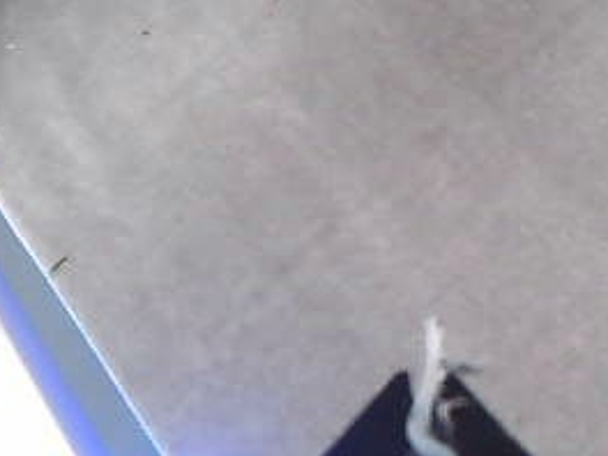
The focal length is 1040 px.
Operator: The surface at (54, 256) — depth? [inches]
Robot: 17.5
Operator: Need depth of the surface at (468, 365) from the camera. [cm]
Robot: 36.1
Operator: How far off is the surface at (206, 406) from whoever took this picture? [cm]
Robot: 39.9
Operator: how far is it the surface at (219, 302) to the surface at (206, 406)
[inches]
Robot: 1.5
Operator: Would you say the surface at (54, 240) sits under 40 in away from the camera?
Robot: Yep.
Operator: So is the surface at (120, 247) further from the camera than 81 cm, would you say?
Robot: Nope.
